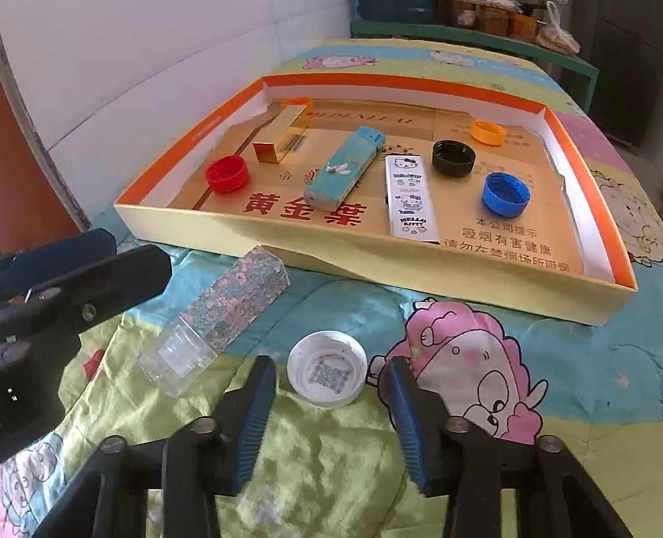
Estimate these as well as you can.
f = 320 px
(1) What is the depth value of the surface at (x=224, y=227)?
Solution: It's about 15.2 centimeters away.
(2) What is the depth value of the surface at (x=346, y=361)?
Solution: It's about 12.2 centimeters away.
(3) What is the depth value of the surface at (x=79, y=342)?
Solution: It's about 6.8 centimeters away.
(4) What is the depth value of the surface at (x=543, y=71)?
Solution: It's about 46.0 centimeters away.
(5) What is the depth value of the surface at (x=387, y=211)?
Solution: It's about 18.3 centimeters away.
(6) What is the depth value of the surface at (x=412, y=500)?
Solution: It's about 9.1 centimeters away.
